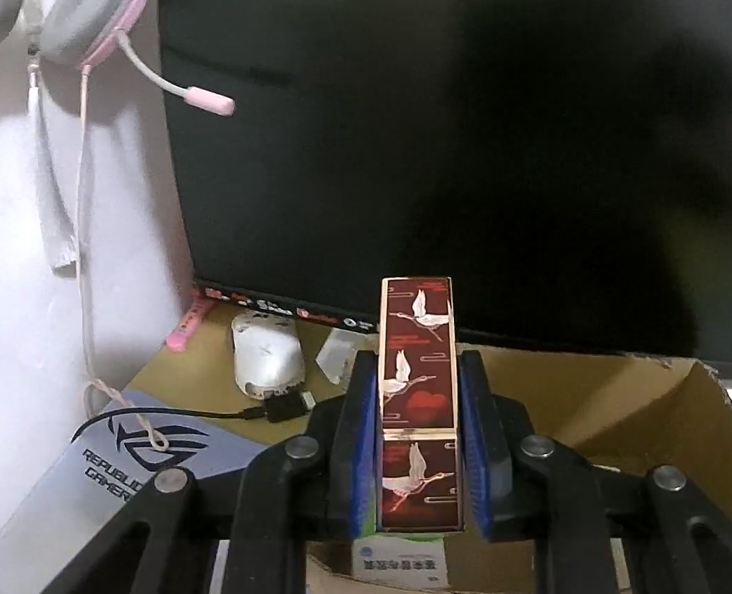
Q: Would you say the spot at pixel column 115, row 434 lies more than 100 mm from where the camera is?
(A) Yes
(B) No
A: A
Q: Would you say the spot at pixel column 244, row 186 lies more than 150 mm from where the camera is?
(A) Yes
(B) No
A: A
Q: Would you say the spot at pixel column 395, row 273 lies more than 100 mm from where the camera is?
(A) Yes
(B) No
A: A
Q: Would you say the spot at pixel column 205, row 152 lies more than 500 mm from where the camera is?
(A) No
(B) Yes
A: A
